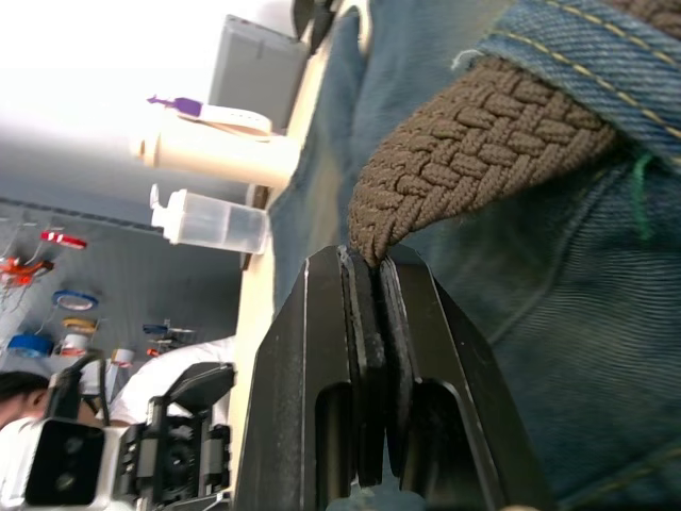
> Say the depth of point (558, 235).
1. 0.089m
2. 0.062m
1
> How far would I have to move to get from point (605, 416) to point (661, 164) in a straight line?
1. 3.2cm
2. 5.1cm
2
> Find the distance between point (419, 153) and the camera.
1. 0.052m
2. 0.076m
2
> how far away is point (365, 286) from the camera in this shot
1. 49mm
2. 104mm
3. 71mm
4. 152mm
3
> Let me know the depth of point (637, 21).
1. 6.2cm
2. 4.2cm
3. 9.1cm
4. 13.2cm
1
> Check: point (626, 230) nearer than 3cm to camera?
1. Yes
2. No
2
